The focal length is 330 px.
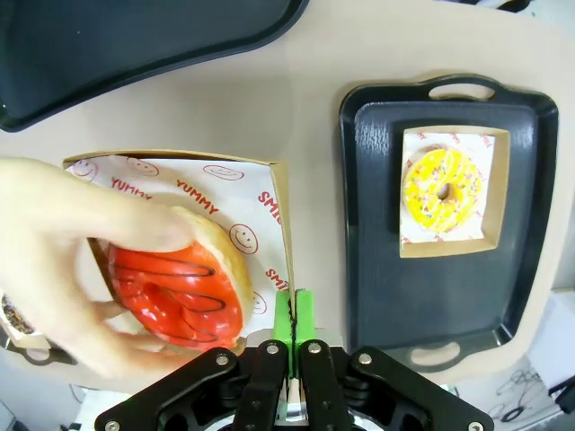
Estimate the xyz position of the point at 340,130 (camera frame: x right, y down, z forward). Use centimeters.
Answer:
(5.1, -9.2, 31.4)

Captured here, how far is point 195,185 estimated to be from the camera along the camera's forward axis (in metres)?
0.14

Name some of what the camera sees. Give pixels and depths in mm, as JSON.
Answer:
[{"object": "red-iced donut", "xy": [180, 291], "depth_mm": 153}, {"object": "paper-lined box", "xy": [278, 193], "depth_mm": 133}]

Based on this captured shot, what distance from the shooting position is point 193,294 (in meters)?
0.15

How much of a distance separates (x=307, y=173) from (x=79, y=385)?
66.0 centimetres

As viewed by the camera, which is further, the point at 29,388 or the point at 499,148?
the point at 29,388

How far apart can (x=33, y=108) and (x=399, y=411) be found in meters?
0.50

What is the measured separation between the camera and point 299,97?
0.33 m

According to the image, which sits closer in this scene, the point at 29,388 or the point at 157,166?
the point at 157,166

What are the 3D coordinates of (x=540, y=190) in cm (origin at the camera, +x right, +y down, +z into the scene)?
(33.4, -4.3, 34.2)

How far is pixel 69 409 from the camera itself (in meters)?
1.97

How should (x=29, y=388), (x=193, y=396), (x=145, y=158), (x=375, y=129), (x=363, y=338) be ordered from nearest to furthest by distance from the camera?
(x=193, y=396)
(x=145, y=158)
(x=375, y=129)
(x=363, y=338)
(x=29, y=388)

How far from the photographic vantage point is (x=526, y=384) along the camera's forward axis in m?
1.81

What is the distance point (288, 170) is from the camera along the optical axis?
35.9 centimetres

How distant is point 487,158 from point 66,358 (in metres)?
0.76

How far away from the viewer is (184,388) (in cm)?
8.3

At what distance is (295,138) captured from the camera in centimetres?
34.7

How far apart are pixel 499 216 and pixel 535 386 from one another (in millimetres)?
2636
